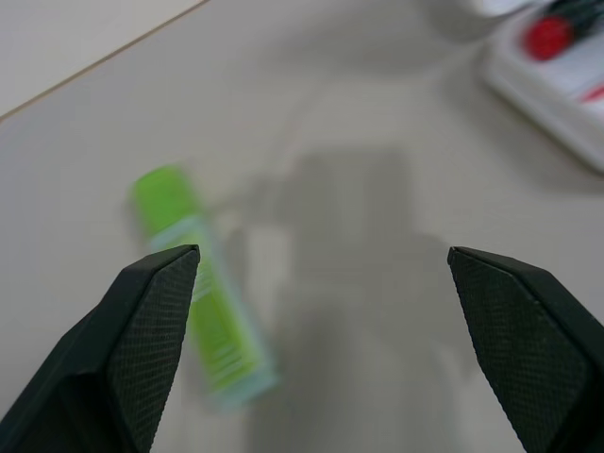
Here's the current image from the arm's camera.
1. If I'm looking through this camera, how far away is the surface at (523, 423)? [centimeters] Say it as you would aloud.
seven centimetres
2. If I'm looking through this camera, how far away is the surface at (237, 387)? [centimeters] Say it as you would aloud.
fifteen centimetres
3. If I'm looking through this camera, how far away is the surface at (121, 415)? [centimeters] Say it as you would aloud.
six centimetres
4. If I'm looking through this camera, how far away is the surface at (220, 413)? [centimeters] Say it as you would aloud.
fifteen centimetres
5. If I'm looking through this camera, how far away is the surface at (478, 297)? [centimeters] Say it as you would aloud.
nine centimetres
6. If I'm looking through this camera, how far away is the surface at (528, 72)? [centimeters] Say it as you would aloud.
seventeen centimetres
7. What's the distance to the surface at (595, 328) from the camera position? [centimeters] Say it as you would aloud.
six centimetres
8. Say how far the surface at (478, 297) is from the surface at (237, 387). [centimeters] Say it as you would aloud.
ten centimetres
